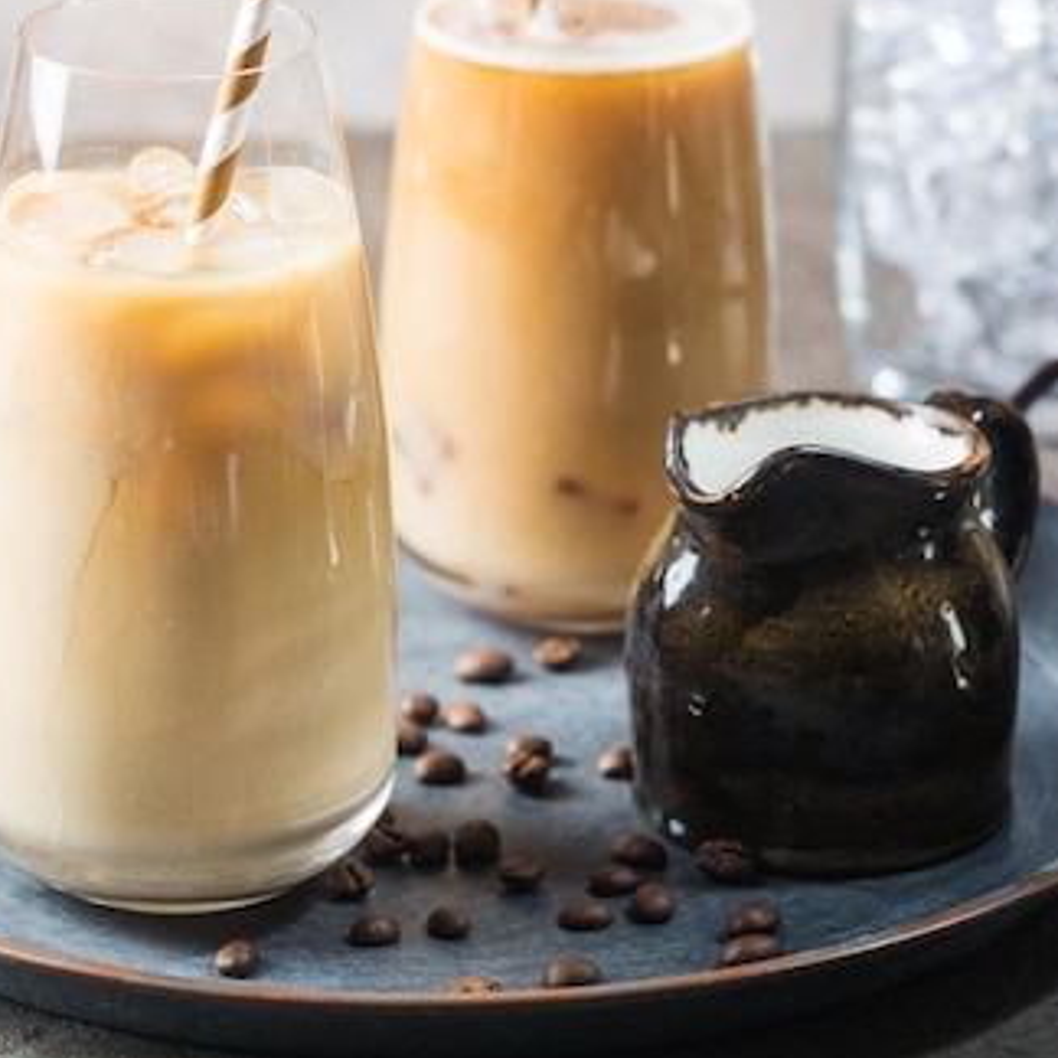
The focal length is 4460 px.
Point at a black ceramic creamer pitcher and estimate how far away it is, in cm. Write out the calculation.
Position in the image: (831, 635)
Endpoints: (811, 870), (847, 396)
Apparent size = √((847 - 811)² + (870 - 396)²) = 475 px
True size ≈ 8.0 cm
Distance = focal length × true size / apparent size = 4460 × 8.0 / 475 = 75.1 cm
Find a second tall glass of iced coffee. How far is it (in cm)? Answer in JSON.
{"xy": [573, 213], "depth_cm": 83.8}
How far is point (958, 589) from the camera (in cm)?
75.1
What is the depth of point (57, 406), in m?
0.73
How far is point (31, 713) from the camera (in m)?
0.74
